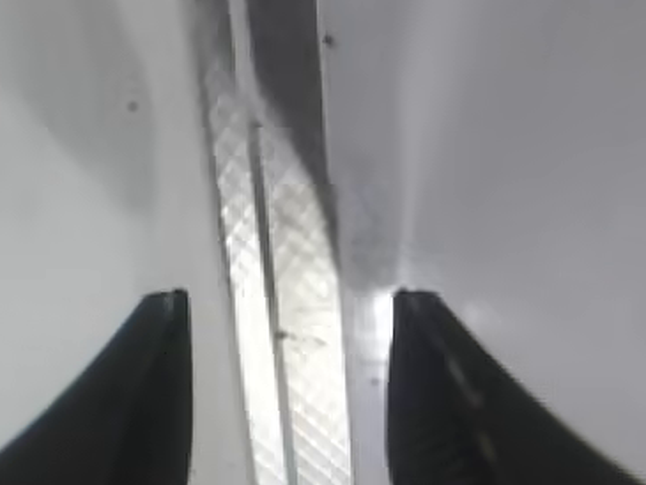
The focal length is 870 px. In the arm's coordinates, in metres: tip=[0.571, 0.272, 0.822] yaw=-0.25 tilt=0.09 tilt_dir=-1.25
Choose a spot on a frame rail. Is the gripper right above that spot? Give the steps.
Frame rail: at (275, 176)
Where the gripper would land: (284, 277)
Offset right in the image ≈ -0.002 m
Offset up in the image ≈ 0.019 m
Image right, in the arm's axes = (cos(yaw), sin(yaw)) = (cos(-0.25), sin(-0.25)) = (0.969, -0.247)
Image up, in the arm's axes = (-sin(yaw), cos(yaw)) = (0.247, 0.969)
Move = offset right × image right + offset up × image up = -0.002 × (0.969, -0.247) + 0.019 × (0.247, 0.969) = (0.003, 0.019) m
Target = tip + move = (0.571, 0.272) + (0.003, 0.019) = (0.574, 0.291) m
Length of the move = √(0.003² + 0.019²) = 0.019 m
Lined up (within 0.02 m)? 0.019 < 0.02, so yes
